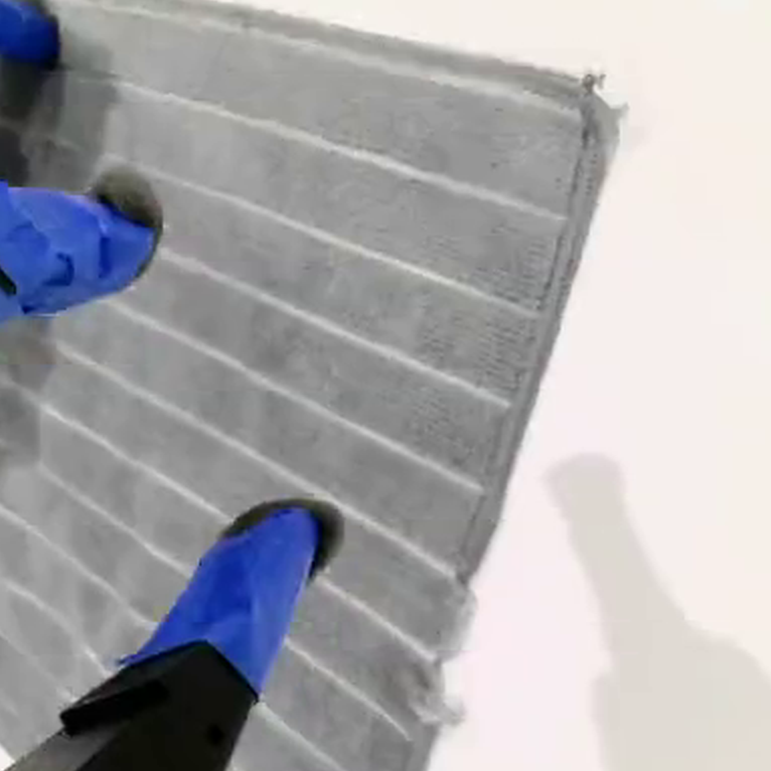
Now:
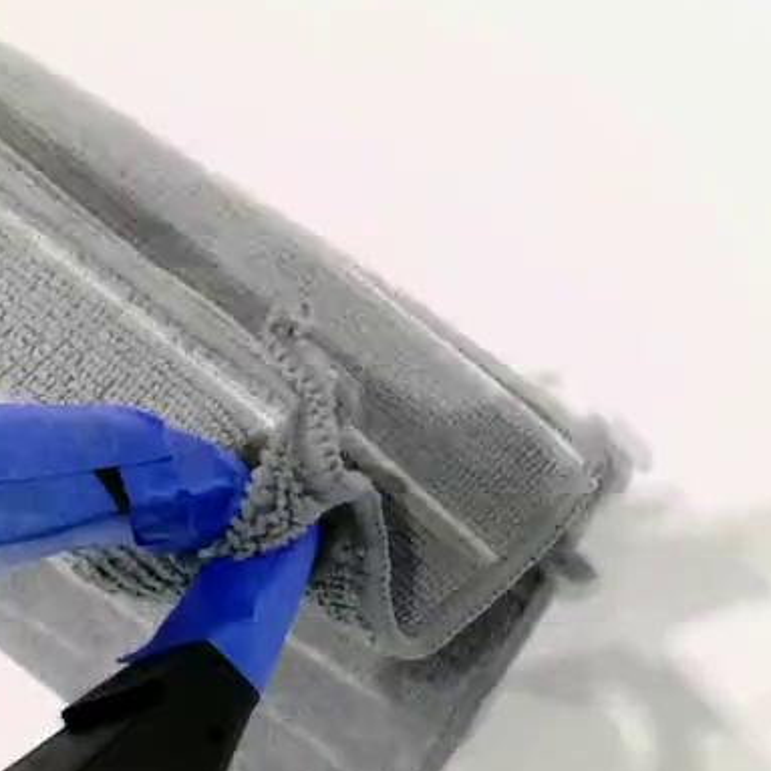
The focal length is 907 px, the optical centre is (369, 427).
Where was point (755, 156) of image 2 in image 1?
out of view
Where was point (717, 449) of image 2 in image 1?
out of view
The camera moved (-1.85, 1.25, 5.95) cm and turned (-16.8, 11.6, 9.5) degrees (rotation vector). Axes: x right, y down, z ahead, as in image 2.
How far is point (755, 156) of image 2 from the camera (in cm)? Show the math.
Match in image 1: out of view, so can't triangulate
Depth by eye ≈ 16.0 cm
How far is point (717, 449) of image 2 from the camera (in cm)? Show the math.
Match in image 1: out of view, so can't triangulate
Depth by eye ≈ 17.9 cm
